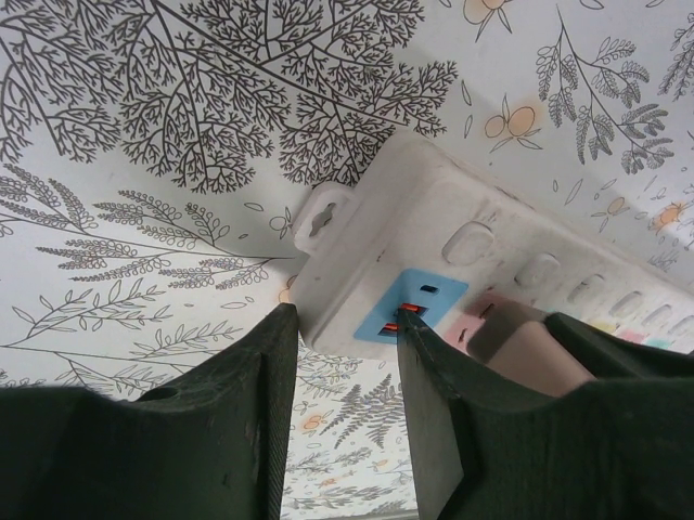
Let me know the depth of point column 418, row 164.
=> 4.6 in.
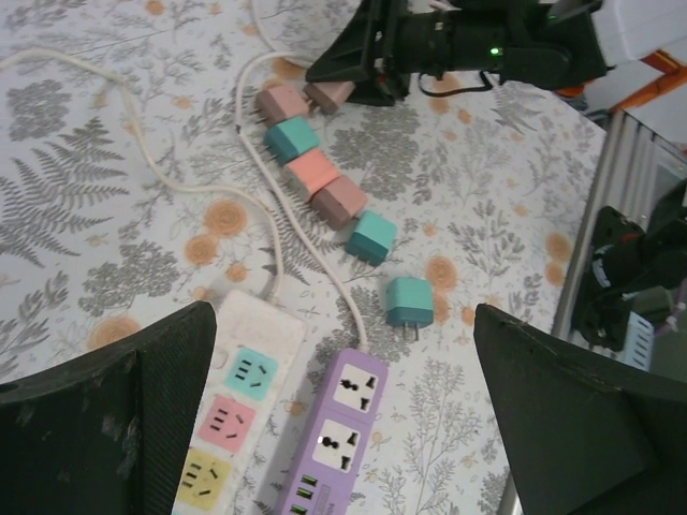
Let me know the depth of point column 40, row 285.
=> 13.7 in.
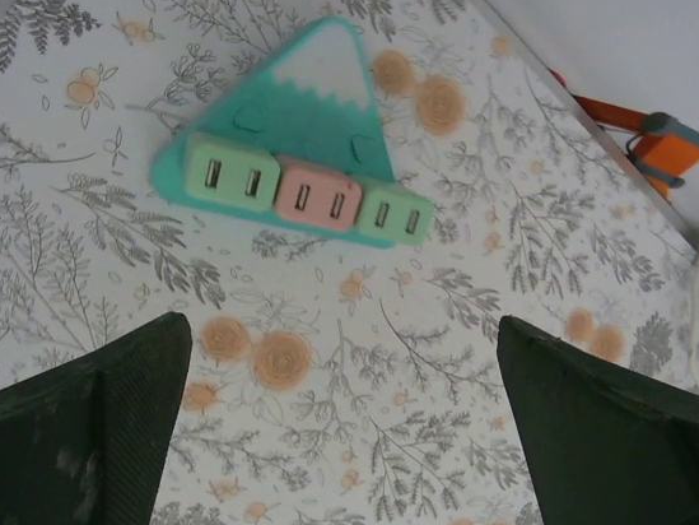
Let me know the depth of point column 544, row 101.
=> 14.9 in.
